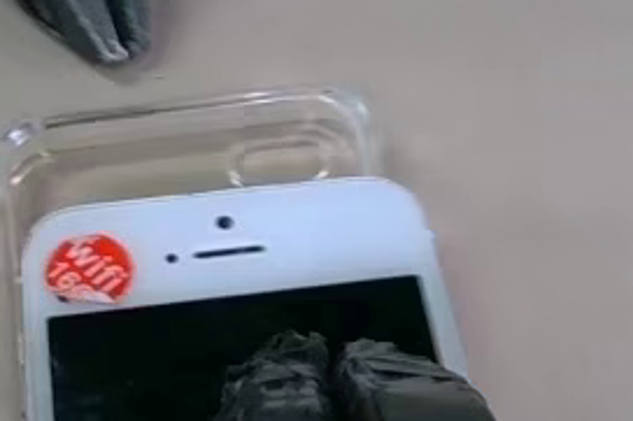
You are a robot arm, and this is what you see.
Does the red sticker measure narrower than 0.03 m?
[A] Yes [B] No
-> A
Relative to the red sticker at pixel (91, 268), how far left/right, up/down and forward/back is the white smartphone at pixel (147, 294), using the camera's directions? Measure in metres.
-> right 0.007 m; down 0.003 m; back 0.000 m
